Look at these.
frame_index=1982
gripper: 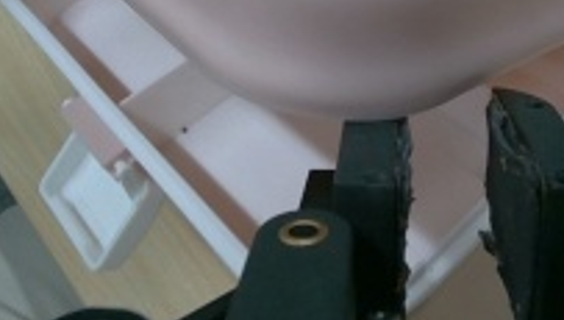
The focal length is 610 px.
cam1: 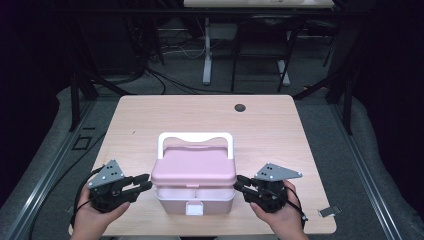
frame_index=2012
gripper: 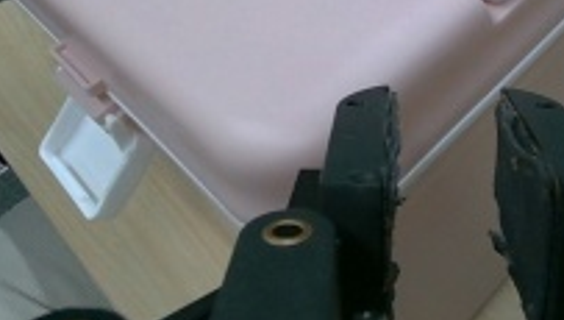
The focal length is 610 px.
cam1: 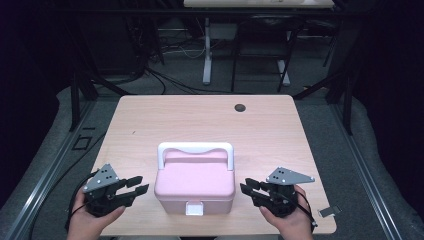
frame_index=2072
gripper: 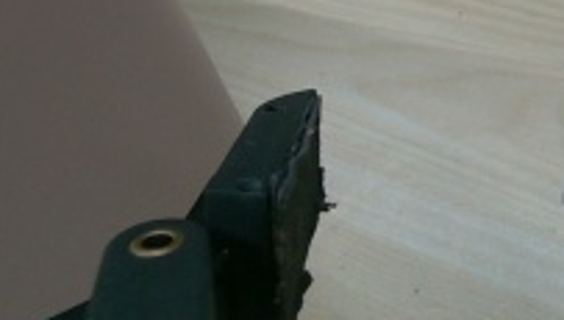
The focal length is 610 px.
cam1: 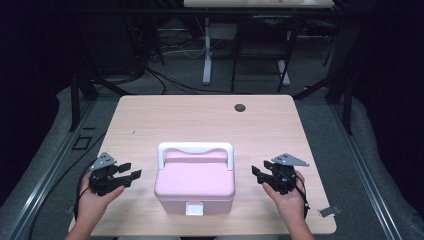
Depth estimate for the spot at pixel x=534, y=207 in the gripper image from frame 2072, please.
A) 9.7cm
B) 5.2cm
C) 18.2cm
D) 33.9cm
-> C)
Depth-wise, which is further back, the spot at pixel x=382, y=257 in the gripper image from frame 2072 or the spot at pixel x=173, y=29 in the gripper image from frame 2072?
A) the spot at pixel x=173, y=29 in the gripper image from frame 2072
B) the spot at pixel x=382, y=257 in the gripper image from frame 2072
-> B)
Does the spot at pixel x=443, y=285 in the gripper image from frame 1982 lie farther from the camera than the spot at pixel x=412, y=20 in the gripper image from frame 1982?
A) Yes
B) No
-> A)
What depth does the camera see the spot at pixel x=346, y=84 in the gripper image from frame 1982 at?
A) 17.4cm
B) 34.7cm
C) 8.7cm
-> C)
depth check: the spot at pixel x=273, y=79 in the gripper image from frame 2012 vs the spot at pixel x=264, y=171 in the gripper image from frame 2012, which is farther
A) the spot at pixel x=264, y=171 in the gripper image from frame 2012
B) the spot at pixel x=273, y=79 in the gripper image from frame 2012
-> B)
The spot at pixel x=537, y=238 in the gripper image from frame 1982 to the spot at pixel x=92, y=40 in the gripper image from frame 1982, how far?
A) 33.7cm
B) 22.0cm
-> B)
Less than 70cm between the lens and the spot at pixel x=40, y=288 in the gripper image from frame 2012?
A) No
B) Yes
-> B)
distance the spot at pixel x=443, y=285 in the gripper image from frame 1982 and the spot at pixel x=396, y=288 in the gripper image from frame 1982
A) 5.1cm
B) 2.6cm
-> A)
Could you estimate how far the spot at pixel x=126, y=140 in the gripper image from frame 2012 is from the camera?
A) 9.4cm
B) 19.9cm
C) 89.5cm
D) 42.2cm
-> B)
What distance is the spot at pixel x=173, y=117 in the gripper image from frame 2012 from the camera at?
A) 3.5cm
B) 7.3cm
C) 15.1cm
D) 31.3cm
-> C)
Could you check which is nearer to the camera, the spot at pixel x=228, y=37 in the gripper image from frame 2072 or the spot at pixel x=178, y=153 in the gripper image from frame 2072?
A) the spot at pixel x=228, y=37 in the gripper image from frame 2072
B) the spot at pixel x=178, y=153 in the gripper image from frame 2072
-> B)
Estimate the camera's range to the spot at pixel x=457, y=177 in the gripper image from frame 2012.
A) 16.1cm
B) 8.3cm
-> A)
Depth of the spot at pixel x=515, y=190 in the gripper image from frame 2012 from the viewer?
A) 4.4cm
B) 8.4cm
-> B)
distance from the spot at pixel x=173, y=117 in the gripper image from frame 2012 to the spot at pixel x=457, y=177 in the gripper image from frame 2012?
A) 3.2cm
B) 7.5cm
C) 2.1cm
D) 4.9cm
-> B)
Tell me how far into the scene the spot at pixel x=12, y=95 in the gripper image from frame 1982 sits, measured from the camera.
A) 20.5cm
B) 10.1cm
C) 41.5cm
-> C)
